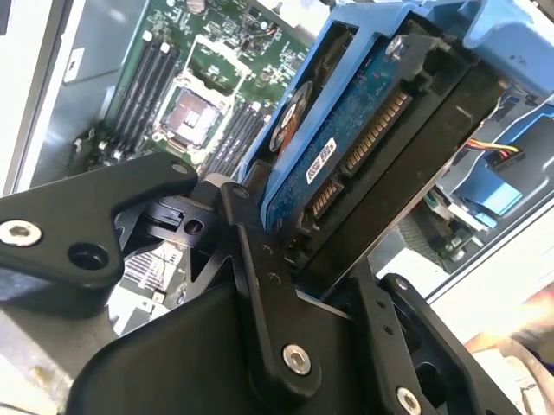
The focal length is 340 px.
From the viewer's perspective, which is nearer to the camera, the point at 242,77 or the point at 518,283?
the point at 242,77

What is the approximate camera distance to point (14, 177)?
30.3 cm

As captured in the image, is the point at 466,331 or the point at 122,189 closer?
the point at 122,189

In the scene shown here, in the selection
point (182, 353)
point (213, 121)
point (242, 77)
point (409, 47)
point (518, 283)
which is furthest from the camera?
point (518, 283)

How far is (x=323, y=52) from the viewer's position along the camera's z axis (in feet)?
0.478

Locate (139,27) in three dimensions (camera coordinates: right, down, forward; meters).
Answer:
(-0.150, -0.200, 0.369)

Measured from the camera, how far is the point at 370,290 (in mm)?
96

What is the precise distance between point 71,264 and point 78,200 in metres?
0.019

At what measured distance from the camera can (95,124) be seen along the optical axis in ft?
1.392

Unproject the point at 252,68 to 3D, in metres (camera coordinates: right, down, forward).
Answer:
(-0.029, -0.163, 0.390)

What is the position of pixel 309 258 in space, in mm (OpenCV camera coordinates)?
(9, 14, 101)

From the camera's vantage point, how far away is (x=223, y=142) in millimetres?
433

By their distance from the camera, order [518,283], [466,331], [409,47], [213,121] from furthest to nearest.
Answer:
[466,331] > [518,283] > [213,121] > [409,47]

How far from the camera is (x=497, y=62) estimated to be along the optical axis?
69mm

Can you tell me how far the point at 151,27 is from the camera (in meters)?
0.373

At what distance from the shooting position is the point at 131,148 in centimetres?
44.2

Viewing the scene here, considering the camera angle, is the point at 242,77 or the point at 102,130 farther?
the point at 102,130

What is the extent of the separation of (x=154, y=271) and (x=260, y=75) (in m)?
0.361

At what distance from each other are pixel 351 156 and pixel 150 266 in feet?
1.754

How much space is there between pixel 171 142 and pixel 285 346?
412mm

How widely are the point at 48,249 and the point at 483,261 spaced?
0.363m

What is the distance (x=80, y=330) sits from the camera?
2.39 inches

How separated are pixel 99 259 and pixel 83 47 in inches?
11.49
